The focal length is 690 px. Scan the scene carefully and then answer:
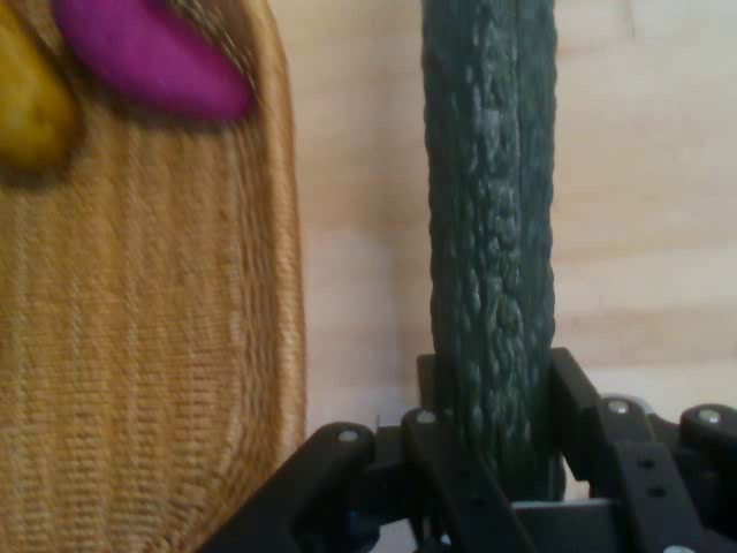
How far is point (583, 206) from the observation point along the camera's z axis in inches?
11.93

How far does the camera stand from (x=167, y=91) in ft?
1.02

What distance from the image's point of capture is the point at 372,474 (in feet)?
0.43

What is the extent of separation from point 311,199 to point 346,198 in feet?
0.05

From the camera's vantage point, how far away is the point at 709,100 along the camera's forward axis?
0.987 ft

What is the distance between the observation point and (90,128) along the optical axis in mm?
345

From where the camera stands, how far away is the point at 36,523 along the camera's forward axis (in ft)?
1.05

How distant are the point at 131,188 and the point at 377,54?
5.26 inches

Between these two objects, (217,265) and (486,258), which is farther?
(217,265)

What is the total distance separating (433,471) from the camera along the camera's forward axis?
11.4 cm

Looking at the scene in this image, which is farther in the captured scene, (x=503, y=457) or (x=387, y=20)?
(x=387, y=20)

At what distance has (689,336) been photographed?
0.29 metres

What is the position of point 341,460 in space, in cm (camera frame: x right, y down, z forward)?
(-0.5, 3.3, 12.6)

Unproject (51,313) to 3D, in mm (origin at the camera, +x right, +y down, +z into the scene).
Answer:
(-151, 18, 333)

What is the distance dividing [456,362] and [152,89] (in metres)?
0.21

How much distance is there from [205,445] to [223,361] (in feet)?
0.12

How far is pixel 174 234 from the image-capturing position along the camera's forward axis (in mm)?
330

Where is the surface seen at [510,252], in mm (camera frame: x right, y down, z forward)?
(32, -5, 159)

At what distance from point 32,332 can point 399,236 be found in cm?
18.0

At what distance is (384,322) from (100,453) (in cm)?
14.3

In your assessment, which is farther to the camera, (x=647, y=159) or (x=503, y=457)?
(x=647, y=159)
